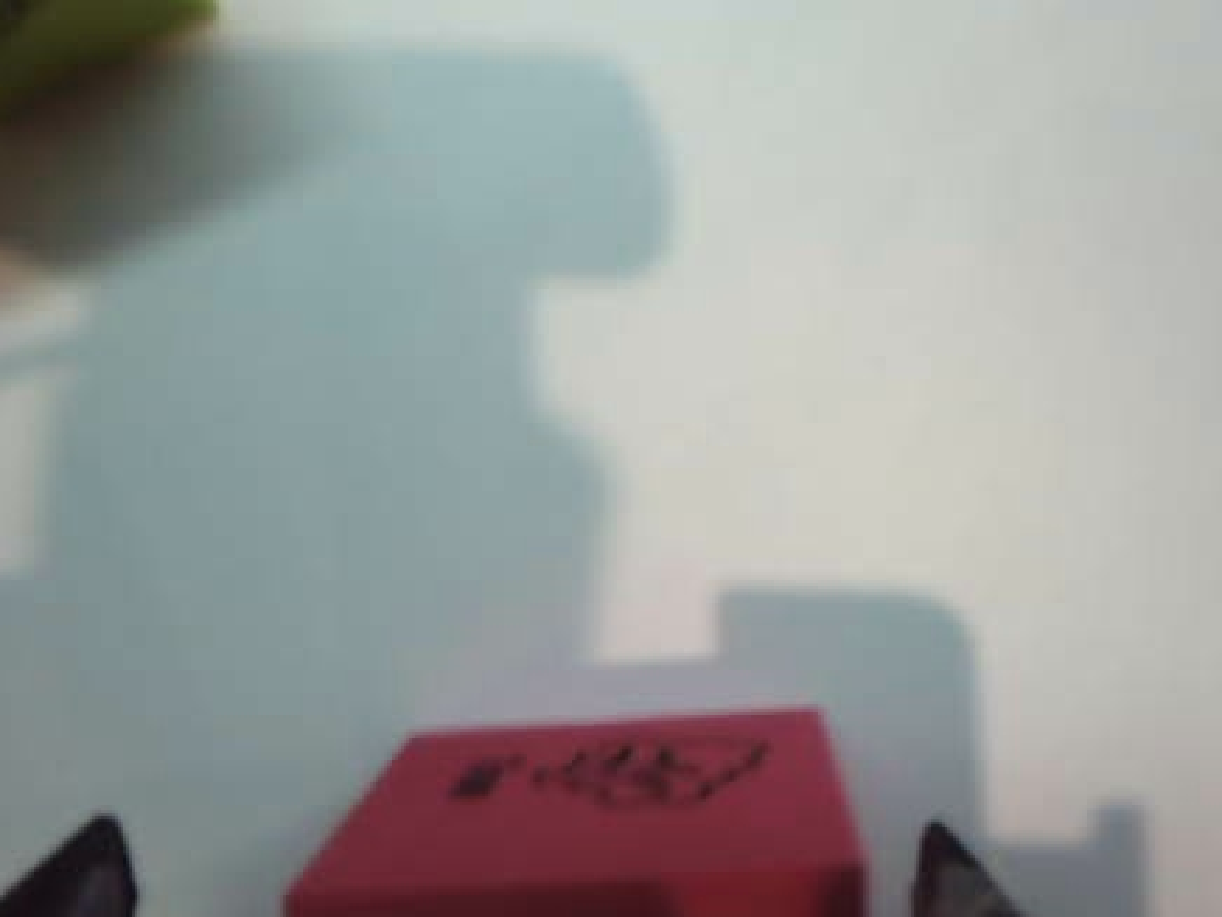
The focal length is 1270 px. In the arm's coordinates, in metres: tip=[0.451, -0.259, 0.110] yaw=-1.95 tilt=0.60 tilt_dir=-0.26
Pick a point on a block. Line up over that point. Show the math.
Block: at (584, 870)
Where the gripper would land: (572, 770)
Error right in the image ≈ 0.003 m
Error up in the image ≈ -0.005 m
Image right, in the arm's axes = (cos(yaw), sin(yaw)) = (cos(-1.95), sin(-1.95)) = (-0.370, -0.929)
Image up, in the arm's axes = (-sin(yaw), cos(yaw)) = (0.929, -0.370)
Move = error right · image right + error up · image up = 0.003 · (-0.370, -0.929) + (-0.005) · (0.929, -0.370) = (-0.006, -0.001) m
Goal = tip + move = (0.451, -0.259) + (-0.006, -0.001) = (0.445, -0.260) m
Length of the move = √((-0.006)² + (-0.001)²) = 0.006 m
Already lined up (within 0.02 m)? 0.006 < 0.02, so yes
